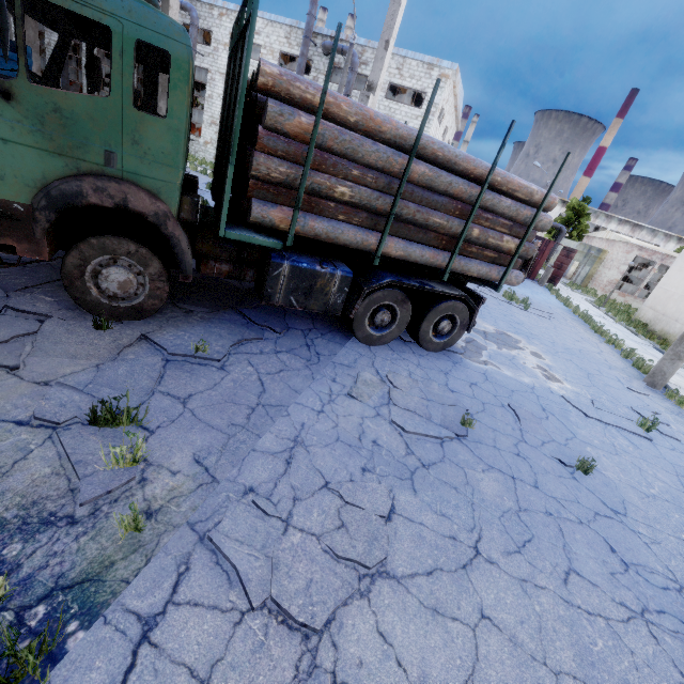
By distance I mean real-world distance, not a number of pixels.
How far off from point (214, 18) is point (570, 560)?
38177 millimetres

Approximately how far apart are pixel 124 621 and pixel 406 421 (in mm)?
3641

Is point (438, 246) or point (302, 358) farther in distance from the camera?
point (438, 246)

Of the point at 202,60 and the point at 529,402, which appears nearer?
the point at 529,402

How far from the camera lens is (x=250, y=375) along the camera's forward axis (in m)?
4.79

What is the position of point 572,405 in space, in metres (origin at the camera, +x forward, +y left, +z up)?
(7.31, -4.92, -1.36)

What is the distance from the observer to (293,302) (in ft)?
18.1

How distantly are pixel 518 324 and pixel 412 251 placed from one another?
8499 mm

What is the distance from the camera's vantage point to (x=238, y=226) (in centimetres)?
502

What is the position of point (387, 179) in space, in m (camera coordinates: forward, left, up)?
(5.20, -0.69, 2.48)

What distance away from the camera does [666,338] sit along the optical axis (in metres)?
17.5

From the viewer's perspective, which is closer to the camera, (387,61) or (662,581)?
(662,581)

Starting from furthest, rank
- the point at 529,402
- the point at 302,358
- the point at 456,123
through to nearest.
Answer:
1. the point at 456,123
2. the point at 529,402
3. the point at 302,358

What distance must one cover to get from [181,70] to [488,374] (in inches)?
284

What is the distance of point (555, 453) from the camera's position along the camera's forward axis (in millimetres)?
5387

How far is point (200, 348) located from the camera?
4.73m

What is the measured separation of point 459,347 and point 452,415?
290 centimetres

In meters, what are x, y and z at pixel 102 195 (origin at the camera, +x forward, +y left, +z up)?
(4.04, 2.83, 1.74)

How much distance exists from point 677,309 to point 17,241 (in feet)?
88.1

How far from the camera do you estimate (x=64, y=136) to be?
3.72 m

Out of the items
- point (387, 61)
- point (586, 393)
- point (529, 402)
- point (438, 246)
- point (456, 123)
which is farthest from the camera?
point (456, 123)

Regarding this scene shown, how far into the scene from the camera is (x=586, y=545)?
3889 mm

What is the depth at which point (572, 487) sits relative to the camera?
476 centimetres
